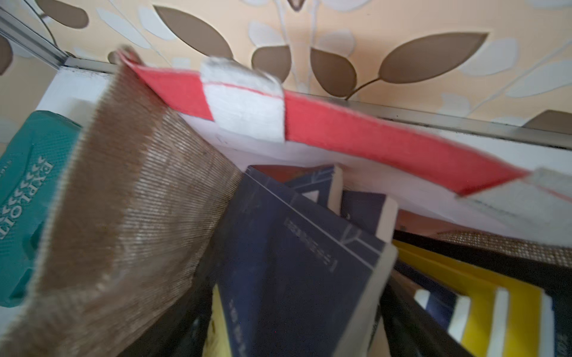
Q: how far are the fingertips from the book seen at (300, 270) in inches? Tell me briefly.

The gap between the jaw tips and the book seen at (300, 270) is about 0.3 inches.

